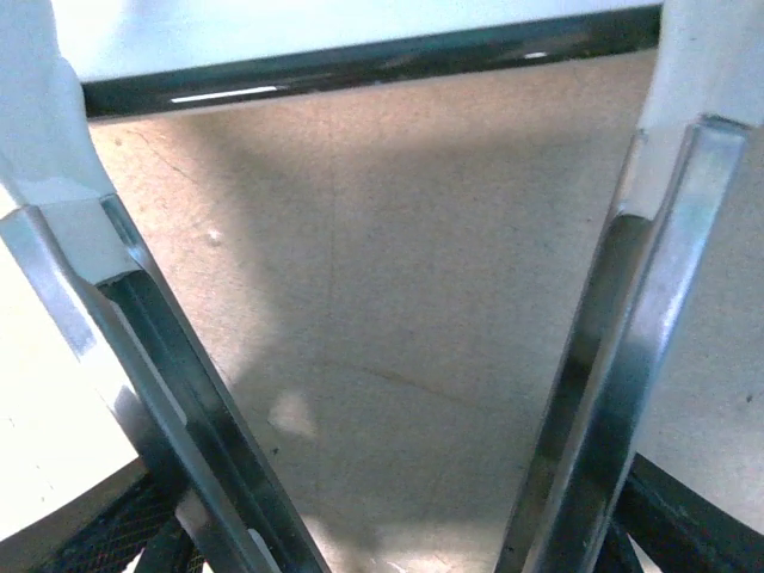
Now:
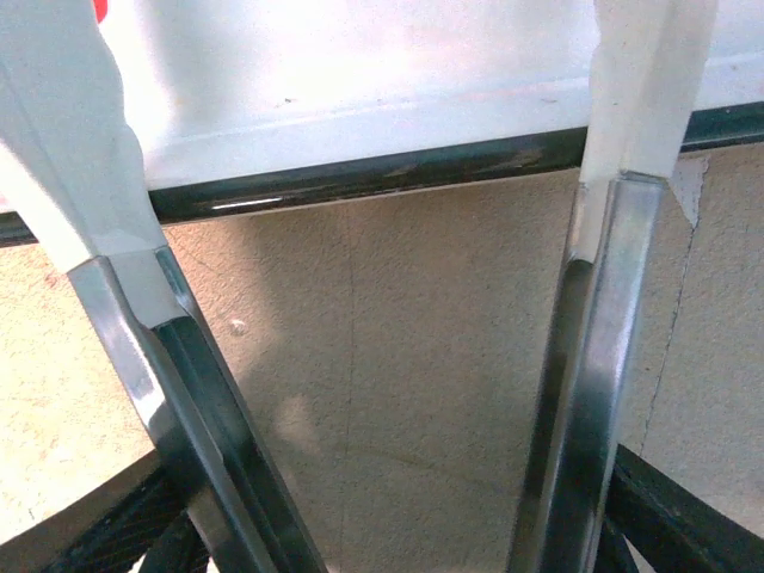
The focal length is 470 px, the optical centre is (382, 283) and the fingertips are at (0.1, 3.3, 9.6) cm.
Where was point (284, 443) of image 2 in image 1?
[261, 357]
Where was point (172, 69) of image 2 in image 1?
out of view
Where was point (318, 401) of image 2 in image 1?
[296, 315]
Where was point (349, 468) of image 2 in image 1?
[326, 383]
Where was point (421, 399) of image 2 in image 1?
[402, 314]
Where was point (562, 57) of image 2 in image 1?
out of view
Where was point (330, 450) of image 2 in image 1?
[307, 364]
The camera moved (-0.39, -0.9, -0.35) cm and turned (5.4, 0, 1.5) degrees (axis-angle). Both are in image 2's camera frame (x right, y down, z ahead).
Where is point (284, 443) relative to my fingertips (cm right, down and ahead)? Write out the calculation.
In image 1: (261, 357)
Lens distortion: small
Corrected for the turn = (261, 357) rotated by (-5.4, 0, -1.5) degrees = (261, 406)
Disparity in y = 406 - 443 = -37 px
Pixels from centre = 406 - 283 = 123 px
Depth = (focal length × move down - pixels from centre × move ahead) / disparity = (470 × (-0.9) - 123 × (-0.35)) / (-37) = (-423 - (-43.05)) / (-37) = -379.95 / (-37) = 10.3 cm
Right of the camera = (x - centre x) × depth / focal length = (284 - 382) × 10.3 / 470 = -2.1 cm
Down from the camera = (y - centre y) × depth / focal length = (443 - 283) × 10.3 / 470 = 3.5 cm
Offset = (right, down, depth) - fingertips = (-2.1, 3.5, 10.3) - (0.1, 3.3, 9.6) = (-2.2, 0.2, 0.7) cm
Between the fingers? maybe
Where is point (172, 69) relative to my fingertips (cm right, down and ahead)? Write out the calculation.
In image 1: out of view, so can't triangulate
Depth ≈ 9.5 cm
Right of the camera = (x - centre x) × depth / focal length = (172 - 382) × 9.5 / 470 = -4.2 cm
Down from the camera = (y - centre y) × depth / focal length = (69 - 283) × 9.5 / 470 = -4.3 cm
Offset = (right, down, depth) - fingertips = (-4.2, -4.3, 9.5) - (0.1, 3.3, 9.6) = (-4.3, -7.6, -0.1) cm
Between the fingers? no
